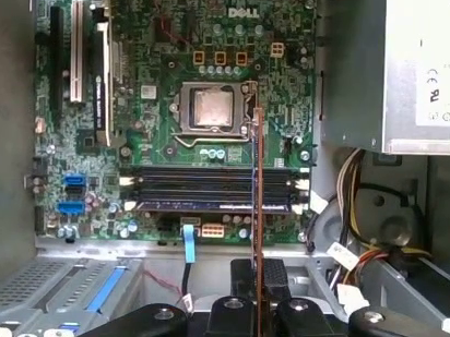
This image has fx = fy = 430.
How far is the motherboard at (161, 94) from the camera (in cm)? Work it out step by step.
True size ≈ 24.3 cm
Edge pixels: (36, 90), (312, 100)
Apparent size = sqrt((312 - 36)^2 + (100 - 90)^2) = 276 px
Distance = focal length * true size / apparent size = 430 * 24.3 / 276 = 37.9 cm
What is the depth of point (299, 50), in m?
0.37
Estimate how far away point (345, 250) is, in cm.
35.8
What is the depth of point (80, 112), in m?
0.38
